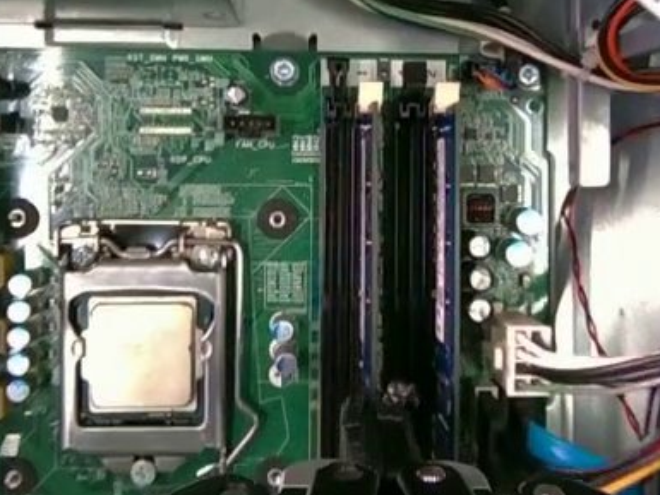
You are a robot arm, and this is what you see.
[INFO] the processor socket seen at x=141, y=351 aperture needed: 4.7 cm
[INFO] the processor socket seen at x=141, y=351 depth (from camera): 19.0 cm
